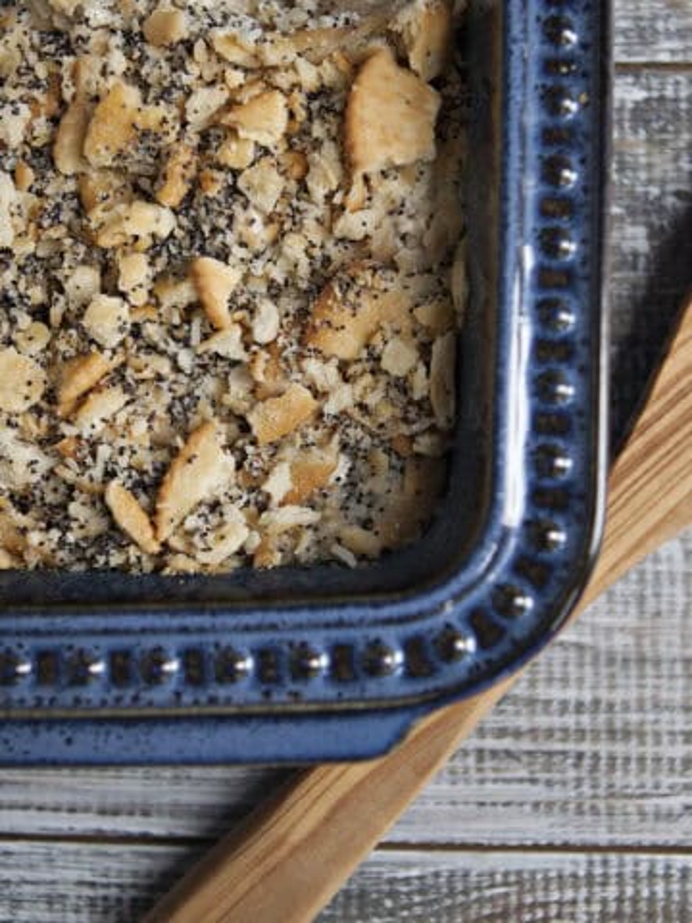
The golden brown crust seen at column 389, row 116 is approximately 0.02 metres in width.
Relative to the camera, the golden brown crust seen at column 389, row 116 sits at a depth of 0.44 metres.
